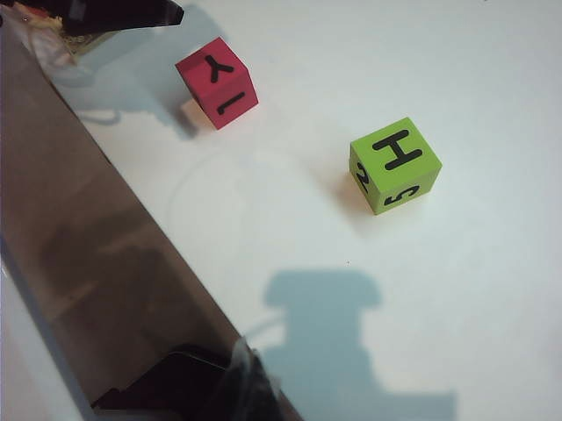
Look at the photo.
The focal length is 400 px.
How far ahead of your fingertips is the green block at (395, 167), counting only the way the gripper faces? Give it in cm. Estimated 21.7 centimetres.
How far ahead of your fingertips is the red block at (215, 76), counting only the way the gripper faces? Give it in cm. Estimated 30.5 centimetres.
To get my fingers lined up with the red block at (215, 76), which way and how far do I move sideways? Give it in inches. It's 2.4 inches to the left.
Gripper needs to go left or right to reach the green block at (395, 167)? That's right.
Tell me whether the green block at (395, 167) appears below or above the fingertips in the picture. In the picture, the green block at (395, 167) is above the fingertips.
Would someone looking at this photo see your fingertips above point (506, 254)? No.
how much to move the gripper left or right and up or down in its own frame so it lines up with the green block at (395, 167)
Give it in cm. Go 8.8 centimetres to the right and 5.0 centimetres down.
